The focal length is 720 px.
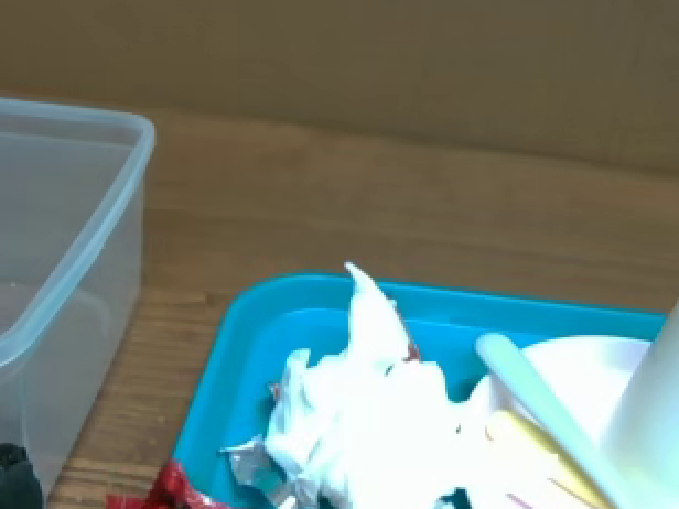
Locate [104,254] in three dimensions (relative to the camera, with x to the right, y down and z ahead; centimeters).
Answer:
(-8.7, 0.0, 27.1)

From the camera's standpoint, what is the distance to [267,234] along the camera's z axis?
0.462 m

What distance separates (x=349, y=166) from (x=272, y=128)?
88 mm

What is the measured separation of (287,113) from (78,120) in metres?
0.287

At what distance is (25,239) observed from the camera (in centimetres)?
39.2

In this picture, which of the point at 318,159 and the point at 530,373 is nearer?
the point at 530,373

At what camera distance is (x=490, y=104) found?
597mm

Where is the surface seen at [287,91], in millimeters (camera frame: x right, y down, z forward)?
(-43, -139, 610)

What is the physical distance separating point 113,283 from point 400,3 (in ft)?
1.157

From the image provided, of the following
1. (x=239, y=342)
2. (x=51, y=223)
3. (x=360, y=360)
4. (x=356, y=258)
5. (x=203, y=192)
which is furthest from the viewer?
(x=203, y=192)

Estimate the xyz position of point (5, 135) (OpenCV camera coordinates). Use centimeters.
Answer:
(-16.2, -5.8, 35.6)

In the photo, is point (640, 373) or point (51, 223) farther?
point (51, 223)

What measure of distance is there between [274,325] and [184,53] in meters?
0.316

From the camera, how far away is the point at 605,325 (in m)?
0.392

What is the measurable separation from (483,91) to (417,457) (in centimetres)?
40.4

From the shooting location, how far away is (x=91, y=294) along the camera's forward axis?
0.286m

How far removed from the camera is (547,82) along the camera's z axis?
58.2cm

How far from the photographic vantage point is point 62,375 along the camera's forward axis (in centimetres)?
26.8

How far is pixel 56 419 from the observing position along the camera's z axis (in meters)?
0.273

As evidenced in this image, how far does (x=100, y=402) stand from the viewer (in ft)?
1.081

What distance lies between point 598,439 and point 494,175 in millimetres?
303

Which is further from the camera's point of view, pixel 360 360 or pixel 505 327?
pixel 505 327

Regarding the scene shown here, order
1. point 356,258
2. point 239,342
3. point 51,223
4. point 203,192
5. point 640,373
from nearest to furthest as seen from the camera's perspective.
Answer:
1. point 640,373
2. point 239,342
3. point 51,223
4. point 356,258
5. point 203,192
